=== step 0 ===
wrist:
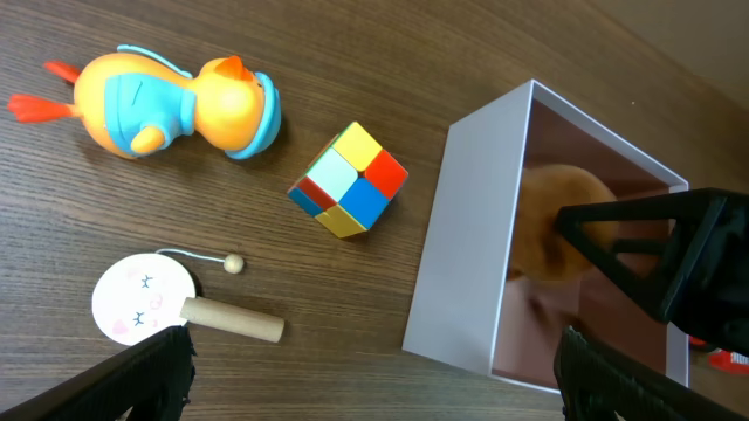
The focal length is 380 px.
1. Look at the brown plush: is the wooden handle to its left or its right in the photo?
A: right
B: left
B
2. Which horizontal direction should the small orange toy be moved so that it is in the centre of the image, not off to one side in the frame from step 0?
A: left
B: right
B
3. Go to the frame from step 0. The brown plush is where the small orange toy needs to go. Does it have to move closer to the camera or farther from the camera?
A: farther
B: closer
A
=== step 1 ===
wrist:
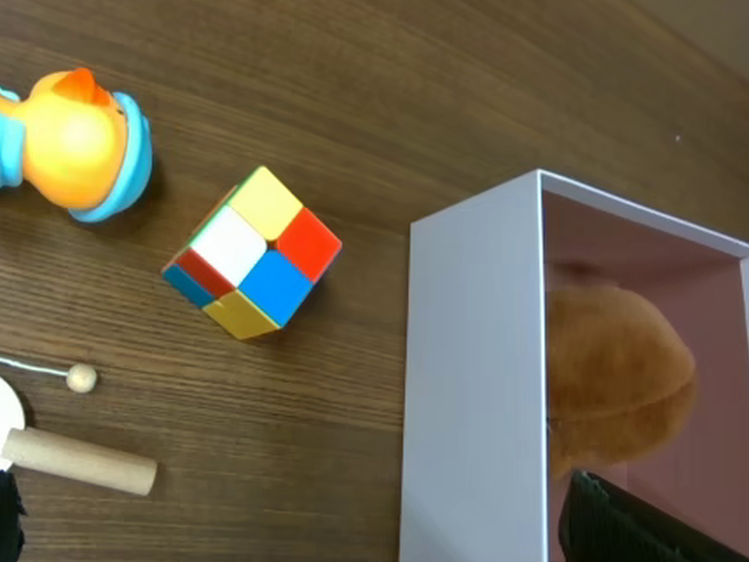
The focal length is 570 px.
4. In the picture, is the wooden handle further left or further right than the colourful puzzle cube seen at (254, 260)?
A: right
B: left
B
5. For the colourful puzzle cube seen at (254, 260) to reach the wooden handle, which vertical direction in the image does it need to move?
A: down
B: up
A
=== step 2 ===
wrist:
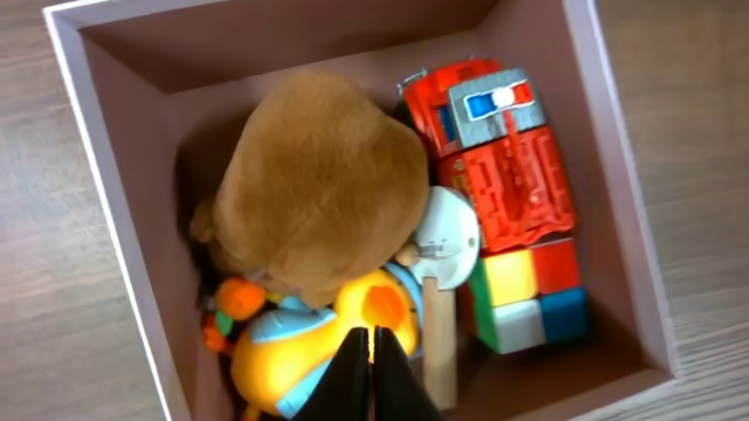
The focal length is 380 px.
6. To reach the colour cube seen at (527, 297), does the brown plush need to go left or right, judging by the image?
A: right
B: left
A
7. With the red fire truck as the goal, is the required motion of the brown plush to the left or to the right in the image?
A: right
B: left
A
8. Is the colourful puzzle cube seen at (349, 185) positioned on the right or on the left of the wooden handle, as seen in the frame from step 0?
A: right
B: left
A
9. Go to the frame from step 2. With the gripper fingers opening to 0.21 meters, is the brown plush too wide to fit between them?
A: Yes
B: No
B
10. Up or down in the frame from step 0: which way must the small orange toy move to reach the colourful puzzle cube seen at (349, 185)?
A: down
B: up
A
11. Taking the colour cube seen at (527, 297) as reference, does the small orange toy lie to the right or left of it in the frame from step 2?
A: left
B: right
A
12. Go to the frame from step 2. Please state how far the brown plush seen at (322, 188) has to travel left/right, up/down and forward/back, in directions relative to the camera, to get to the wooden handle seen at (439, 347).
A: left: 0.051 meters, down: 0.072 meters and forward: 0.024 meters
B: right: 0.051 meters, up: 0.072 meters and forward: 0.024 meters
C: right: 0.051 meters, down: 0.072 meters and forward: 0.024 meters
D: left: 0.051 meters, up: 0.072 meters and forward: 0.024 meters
C
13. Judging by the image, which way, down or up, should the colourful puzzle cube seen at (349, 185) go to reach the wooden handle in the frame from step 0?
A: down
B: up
A
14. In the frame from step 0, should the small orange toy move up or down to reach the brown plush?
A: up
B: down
B
